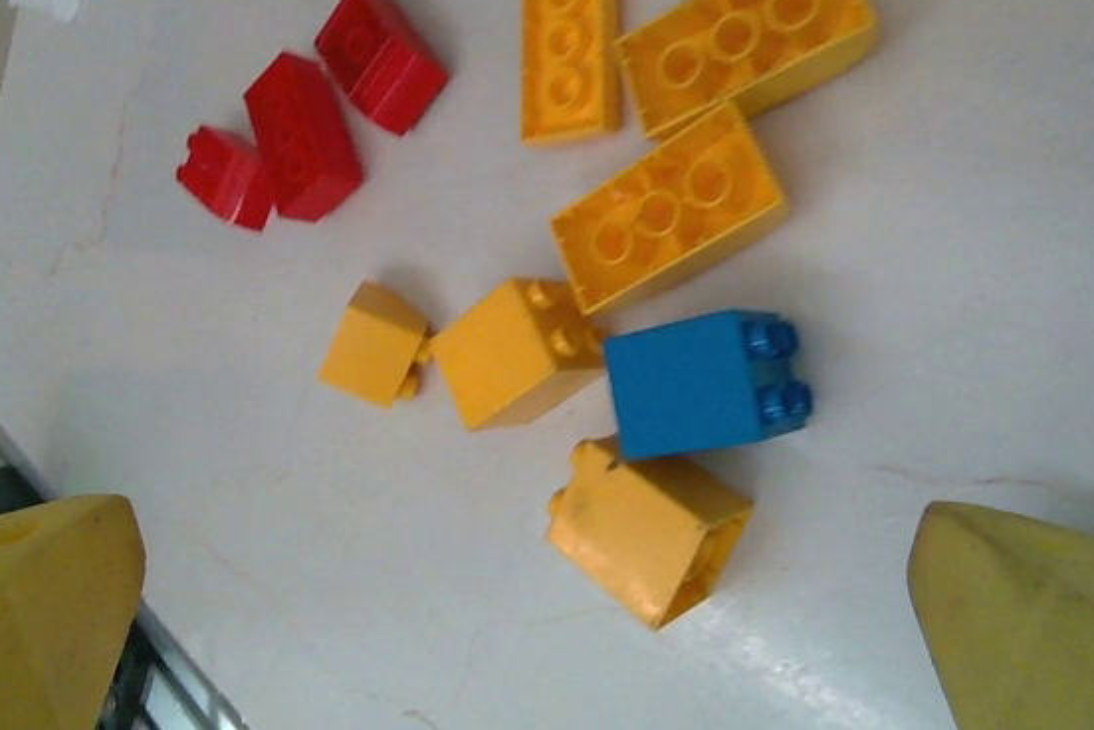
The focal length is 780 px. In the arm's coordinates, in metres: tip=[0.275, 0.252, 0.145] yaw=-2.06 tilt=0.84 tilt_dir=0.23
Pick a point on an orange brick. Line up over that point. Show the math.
Orange brick: pixel (651, 532)
Where the gripper would land: (828, 444)
Gap right in the picture ≈ -0.035 m
Gap up in the picture ≈ -0.021 m
Picture right, in the arm's axes = (cos(yaw), sin(yaw)) = (cos(-2.06), sin(-2.06)) = (-0.470, -0.883)
Picture up, in the arm's axes = (-sin(yaw), cos(yaw)) = (0.883, -0.470)
Move = gap right × picture right + gap up × picture up = -0.035 × (-0.470, -0.883) + (-0.021) × (0.883, -0.470) = (-0.002, 0.041) m
Goal = tip + move = (0.275, 0.252) + (-0.002, 0.041) = (0.273, 0.293) m
Distance to move = √((-0.002)² + 0.041²) = 0.041 m
Lined up to begin with (within 0.02 m)? 0.041 ≥ 0.02, so no
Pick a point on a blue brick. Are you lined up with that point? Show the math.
Blue brick: pixel (702, 383)
Where the gripper would land: (828, 444)
Gap right in the picture ≈ -0.021 m
Gap up in the picture ≈ 0.015 m
Picture right, in the arm's axes = (cos(yaw), sin(yaw)) = (cos(-2.06), sin(-2.06)) = (-0.470, -0.883)
Picture up, in the arm's axes = (-sin(yaw), cos(yaw)) = (0.883, -0.470)
Move = gap right × picture right + gap up × picture up = -0.021 × (-0.470, -0.883) + 0.015 × (0.883, -0.470) = (0.023, 0.011) m
Goal = tip + move = (0.275, 0.252) + (0.023, 0.011) = (0.298, 0.263) m
Distance to move = √(0.023² + 0.011²) = 0.025 m
Lined up (within 0.02 m)? 0.025 ≥ 0.02, so no
